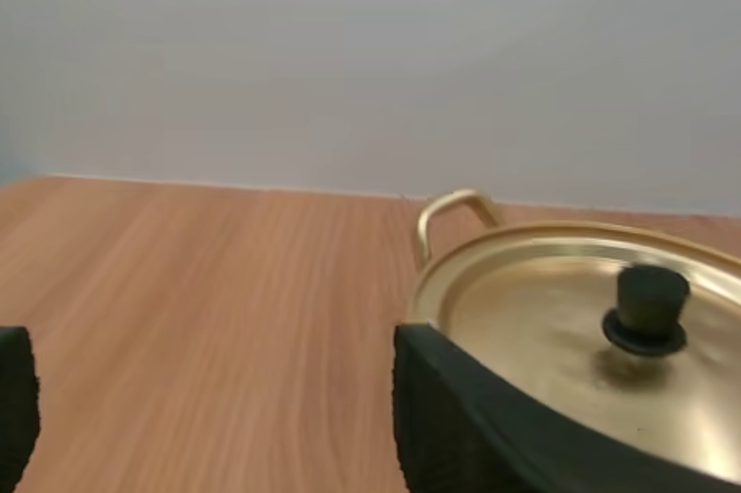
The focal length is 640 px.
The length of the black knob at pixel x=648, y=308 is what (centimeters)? 3.2cm.
